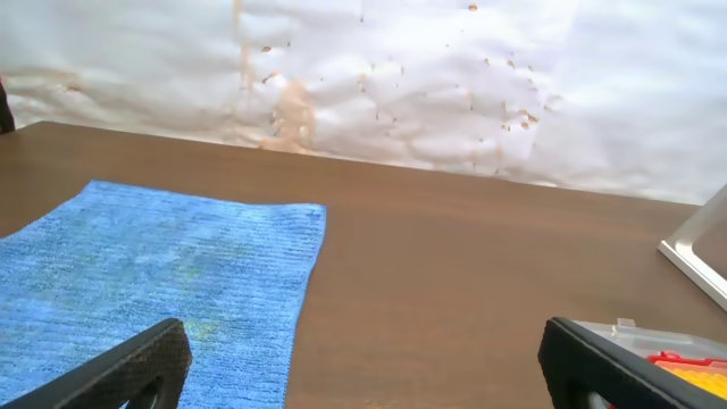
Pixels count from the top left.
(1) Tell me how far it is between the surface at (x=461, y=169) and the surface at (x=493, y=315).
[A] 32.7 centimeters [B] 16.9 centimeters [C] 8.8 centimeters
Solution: A
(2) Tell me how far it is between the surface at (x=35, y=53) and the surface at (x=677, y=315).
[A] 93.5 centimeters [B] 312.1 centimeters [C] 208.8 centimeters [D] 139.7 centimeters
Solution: A
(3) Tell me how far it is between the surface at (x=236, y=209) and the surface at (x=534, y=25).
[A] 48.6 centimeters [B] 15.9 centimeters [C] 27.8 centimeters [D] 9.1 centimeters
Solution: A
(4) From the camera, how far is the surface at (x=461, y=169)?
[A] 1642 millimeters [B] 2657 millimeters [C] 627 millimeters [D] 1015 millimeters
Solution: C
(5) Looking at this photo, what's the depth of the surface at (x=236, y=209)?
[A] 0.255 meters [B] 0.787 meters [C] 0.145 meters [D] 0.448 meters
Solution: D
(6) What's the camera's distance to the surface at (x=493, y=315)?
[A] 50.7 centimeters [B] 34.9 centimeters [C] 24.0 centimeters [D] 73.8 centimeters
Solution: B
